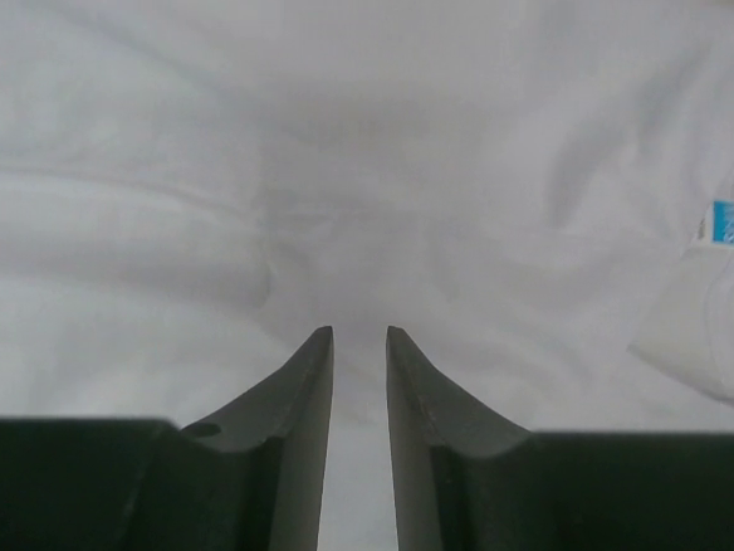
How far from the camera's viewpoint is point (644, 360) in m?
0.23

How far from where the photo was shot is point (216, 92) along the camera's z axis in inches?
8.71

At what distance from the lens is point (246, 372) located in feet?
0.79

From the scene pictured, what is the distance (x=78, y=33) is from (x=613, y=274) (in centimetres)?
26.8

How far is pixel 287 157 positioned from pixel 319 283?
0.06 m

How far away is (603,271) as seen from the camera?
0.746 feet

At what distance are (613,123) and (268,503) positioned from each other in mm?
222

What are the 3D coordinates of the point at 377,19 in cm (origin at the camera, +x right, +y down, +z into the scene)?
(0.5, -11.2, 21.6)

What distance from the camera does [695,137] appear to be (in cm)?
21.9

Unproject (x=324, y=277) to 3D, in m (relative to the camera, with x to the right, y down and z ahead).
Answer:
(-0.020, 0.001, 0.231)

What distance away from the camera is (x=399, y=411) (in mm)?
113

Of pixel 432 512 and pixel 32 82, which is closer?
pixel 432 512

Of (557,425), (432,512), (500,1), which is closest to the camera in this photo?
(432,512)

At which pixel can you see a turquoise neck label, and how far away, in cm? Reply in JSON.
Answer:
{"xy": [725, 223], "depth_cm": 22.2}

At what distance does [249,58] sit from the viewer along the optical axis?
0.22m

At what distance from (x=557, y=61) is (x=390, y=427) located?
17.2 centimetres

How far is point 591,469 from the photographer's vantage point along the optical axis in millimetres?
32
